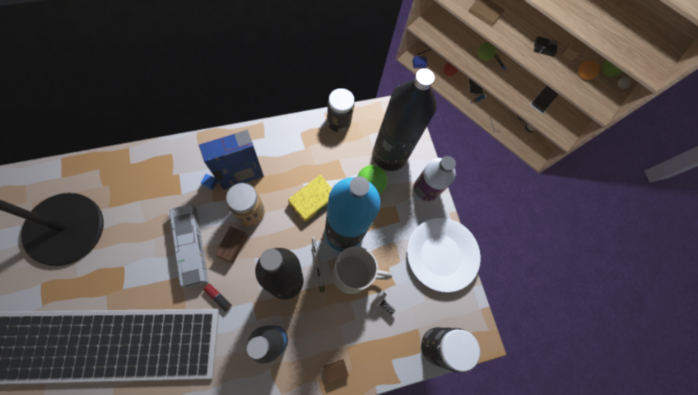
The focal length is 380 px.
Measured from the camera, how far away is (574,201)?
178.0cm

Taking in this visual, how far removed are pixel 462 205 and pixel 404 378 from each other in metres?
1.077

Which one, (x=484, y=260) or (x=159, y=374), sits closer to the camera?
(x=159, y=374)

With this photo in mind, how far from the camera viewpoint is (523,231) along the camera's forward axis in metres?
1.711

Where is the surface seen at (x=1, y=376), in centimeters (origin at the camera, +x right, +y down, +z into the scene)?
(-64.0, 32.9, 70.6)

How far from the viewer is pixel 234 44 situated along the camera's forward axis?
0.971 meters

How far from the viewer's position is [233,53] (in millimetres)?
1000

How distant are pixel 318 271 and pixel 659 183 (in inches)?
74.13

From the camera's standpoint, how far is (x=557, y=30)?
4.937 ft

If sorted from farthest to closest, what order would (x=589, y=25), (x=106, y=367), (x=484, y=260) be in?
(x=484, y=260) → (x=589, y=25) → (x=106, y=367)

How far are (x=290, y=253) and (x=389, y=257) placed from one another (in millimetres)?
290

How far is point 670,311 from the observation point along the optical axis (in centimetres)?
165.6

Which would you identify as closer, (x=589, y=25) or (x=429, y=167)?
(x=429, y=167)

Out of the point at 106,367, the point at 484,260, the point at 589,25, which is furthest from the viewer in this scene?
the point at 484,260

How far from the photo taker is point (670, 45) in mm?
1239

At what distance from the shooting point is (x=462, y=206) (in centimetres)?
172.3

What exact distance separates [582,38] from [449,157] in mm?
827

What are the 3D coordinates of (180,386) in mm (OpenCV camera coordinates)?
(-325, 365, 741)

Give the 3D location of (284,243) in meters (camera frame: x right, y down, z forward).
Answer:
(-0.142, 0.101, 0.844)

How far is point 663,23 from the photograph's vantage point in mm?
1267

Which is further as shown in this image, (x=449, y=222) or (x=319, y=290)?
(x=449, y=222)

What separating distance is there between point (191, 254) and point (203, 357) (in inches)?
7.94

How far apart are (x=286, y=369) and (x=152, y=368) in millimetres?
252
